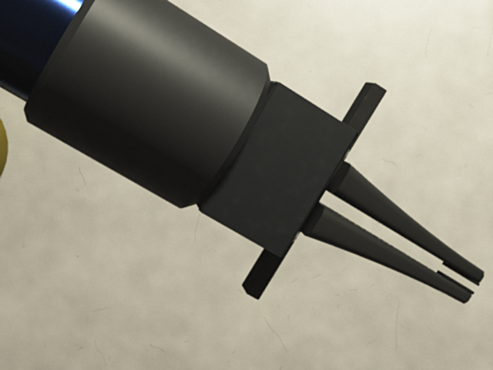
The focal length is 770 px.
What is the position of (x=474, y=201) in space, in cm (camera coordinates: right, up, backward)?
(16.0, -1.2, -53.7)

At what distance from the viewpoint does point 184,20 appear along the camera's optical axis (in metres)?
0.254

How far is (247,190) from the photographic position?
0.262 metres

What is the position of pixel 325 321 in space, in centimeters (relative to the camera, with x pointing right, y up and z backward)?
(5.5, -9.5, -53.3)

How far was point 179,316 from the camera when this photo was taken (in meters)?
0.533

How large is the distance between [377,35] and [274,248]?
12.25 inches

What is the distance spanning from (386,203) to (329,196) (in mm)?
254

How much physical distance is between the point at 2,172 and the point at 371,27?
10.89 inches

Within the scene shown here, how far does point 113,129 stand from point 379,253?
0.110m

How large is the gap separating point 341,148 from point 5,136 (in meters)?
0.328

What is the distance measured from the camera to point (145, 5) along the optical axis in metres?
0.247

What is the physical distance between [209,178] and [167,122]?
0.023 meters

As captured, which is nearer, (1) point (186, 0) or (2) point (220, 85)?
(2) point (220, 85)

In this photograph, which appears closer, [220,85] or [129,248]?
[220,85]

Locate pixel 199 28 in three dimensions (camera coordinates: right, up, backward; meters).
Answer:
(-0.016, 0.053, -0.257)

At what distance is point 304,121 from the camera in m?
0.262

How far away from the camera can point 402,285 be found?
53.5 cm

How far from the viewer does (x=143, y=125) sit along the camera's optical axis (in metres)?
0.244

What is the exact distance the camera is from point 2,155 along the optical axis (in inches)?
20.48

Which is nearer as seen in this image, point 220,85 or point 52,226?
point 220,85

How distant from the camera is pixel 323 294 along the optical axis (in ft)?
1.752
